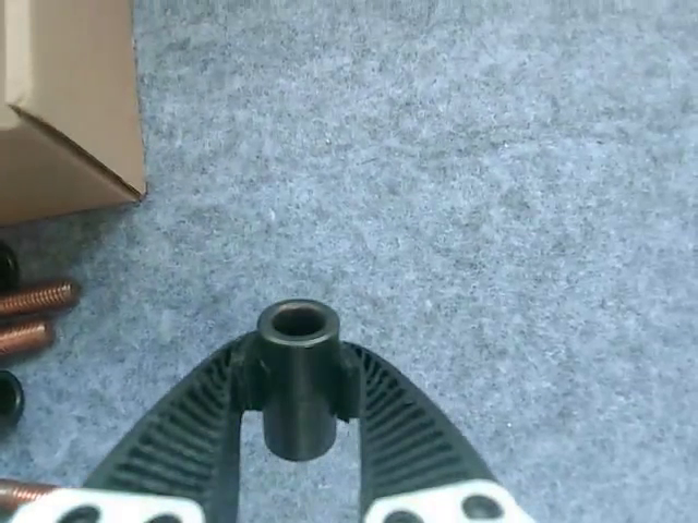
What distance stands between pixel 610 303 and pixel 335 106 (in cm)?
12.3

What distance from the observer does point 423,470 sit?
8.4 cm

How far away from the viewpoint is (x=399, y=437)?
0.300ft

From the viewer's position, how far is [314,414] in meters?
0.12

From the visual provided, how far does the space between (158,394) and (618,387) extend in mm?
156

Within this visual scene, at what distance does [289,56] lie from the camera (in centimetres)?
19.7

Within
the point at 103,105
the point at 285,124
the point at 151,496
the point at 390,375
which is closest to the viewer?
the point at 151,496

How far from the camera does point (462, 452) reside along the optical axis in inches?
3.45

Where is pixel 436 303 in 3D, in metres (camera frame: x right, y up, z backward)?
(0.028, -0.015, -0.172)

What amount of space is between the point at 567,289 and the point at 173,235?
0.14 metres

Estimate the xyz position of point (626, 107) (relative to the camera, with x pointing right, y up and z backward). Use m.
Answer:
(0.100, 0.057, -0.183)

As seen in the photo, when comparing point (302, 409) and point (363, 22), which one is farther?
point (363, 22)

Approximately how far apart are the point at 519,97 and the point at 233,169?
11.2cm

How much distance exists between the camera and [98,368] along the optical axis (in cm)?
17.6

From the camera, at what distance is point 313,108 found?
0.19 meters

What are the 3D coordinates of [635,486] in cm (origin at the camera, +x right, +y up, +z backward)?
(8.8, -7.1, -15.6)

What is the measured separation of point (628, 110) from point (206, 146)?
160 mm

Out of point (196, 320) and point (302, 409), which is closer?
point (302, 409)

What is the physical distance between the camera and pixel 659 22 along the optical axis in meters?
0.19

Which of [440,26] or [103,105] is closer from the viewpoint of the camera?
[103,105]

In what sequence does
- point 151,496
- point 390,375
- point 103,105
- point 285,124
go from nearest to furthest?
point 151,496 < point 390,375 < point 103,105 < point 285,124

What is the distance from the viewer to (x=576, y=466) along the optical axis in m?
0.16

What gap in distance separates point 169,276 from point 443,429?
12.5cm
